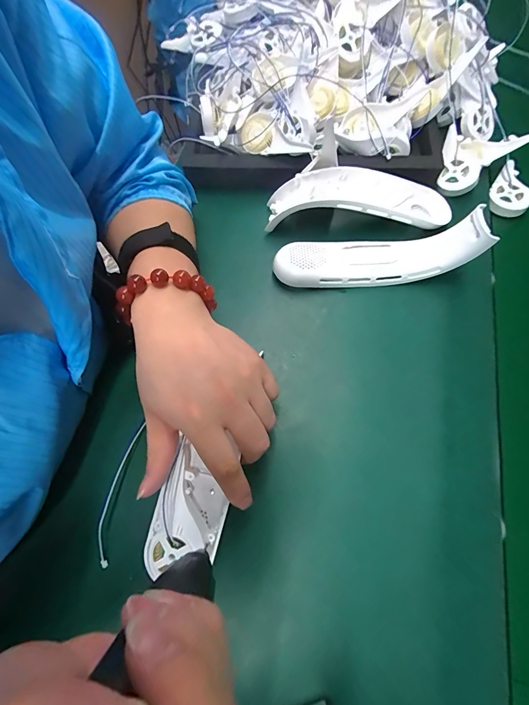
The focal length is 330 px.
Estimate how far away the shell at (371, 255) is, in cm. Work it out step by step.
Edges: (278, 279), (497, 236)
Physical size: about 22.4 cm
Size in pixels = sqrt((497 - 278)^2 + (279 - 236)^2) = 223 px
Depth = focal length * physical size / size in pixels = 330 * 22.4 / 223 = 33.1 cm
